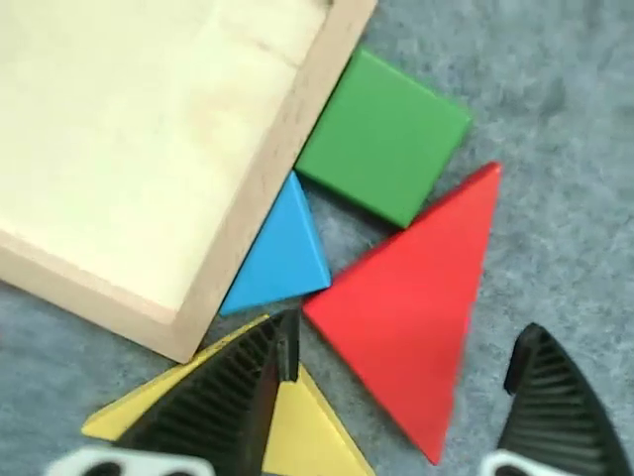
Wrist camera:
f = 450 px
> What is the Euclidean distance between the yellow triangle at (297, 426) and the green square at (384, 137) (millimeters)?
I get 89 mm.
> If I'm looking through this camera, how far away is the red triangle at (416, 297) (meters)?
It's about 0.128 m away.
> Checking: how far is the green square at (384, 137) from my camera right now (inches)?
Roughly 4.6 in from the viewpoint.
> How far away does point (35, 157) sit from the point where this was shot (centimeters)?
12.1 cm from the camera.
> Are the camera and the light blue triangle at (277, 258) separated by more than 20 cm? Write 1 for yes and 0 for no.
0
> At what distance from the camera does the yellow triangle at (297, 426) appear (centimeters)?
Looks like 13.6 cm.
